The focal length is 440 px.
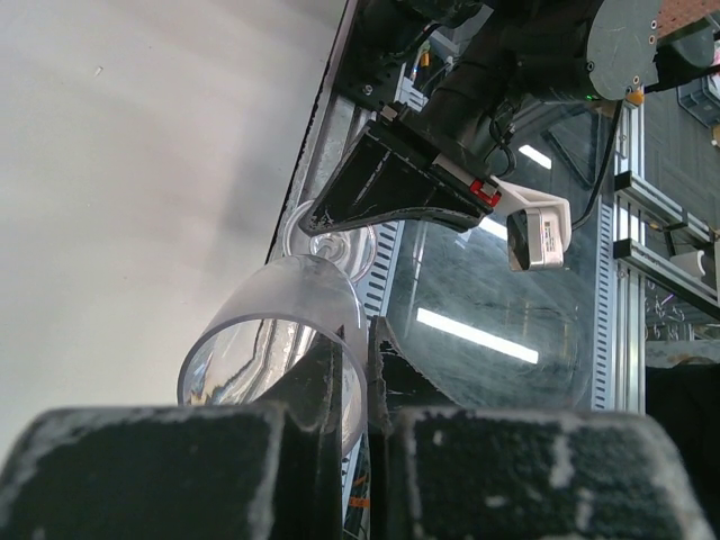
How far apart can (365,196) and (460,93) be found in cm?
9.2

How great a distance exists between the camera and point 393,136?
0.924ft

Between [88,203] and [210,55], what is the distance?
18.0 centimetres

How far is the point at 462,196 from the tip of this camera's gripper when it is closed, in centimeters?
16.4

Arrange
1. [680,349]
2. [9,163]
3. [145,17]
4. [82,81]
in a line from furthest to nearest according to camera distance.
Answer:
[680,349], [145,17], [82,81], [9,163]

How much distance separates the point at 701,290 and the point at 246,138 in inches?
30.24

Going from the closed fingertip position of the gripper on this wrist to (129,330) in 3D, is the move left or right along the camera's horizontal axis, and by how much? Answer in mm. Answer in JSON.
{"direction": "left", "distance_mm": 175}

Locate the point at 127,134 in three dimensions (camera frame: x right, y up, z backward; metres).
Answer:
(-0.193, 0.112, -0.356)

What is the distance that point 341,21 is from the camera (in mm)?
494

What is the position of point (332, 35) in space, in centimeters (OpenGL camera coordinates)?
(-3.4, 26.2, -48.3)

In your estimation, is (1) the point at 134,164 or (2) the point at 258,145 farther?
(2) the point at 258,145

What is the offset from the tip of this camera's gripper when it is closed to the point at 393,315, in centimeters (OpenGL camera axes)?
(3.3, -2.7, -29.8)

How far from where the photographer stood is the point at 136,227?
13.62 inches

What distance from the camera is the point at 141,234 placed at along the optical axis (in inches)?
13.65

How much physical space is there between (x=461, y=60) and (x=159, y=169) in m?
0.254

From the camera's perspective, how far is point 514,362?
521 mm

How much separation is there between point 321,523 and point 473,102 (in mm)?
275

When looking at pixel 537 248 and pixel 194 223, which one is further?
pixel 194 223

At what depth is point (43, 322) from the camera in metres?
0.304

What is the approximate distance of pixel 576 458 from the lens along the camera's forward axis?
32mm

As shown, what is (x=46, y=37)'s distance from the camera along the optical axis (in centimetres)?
34.0

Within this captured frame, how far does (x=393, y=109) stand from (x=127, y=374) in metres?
0.268

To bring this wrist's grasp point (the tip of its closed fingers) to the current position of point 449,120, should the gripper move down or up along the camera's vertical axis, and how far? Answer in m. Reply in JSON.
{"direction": "up", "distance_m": 0.117}

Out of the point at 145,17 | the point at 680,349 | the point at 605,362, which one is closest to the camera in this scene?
the point at 145,17

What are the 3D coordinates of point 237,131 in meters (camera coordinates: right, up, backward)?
(-0.116, 0.130, -0.405)

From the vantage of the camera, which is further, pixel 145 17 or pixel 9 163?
pixel 145 17

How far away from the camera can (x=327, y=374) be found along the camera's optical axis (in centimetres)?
9.5
